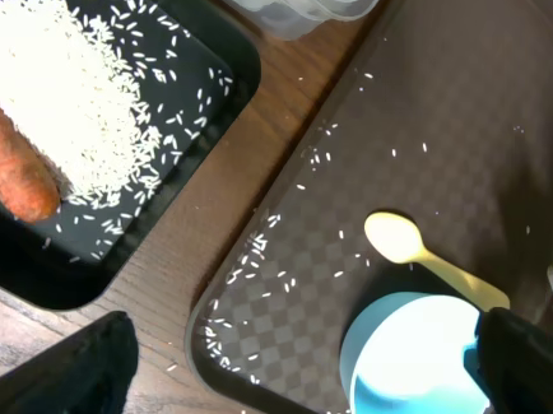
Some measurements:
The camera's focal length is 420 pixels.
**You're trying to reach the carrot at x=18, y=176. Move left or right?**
left

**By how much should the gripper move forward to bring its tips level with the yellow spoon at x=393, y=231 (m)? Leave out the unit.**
0.202

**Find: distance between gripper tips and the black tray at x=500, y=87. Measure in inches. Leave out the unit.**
12.8

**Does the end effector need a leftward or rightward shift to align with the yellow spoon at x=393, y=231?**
right

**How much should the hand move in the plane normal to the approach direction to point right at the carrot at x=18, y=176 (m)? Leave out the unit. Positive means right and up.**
(-0.152, -0.020)

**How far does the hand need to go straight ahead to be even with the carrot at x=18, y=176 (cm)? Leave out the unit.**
12.8

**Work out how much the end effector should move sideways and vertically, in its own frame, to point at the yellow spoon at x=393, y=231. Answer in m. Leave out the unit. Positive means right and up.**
(0.069, -0.101)

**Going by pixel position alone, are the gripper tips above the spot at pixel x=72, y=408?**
yes

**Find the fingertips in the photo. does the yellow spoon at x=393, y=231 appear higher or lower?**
higher

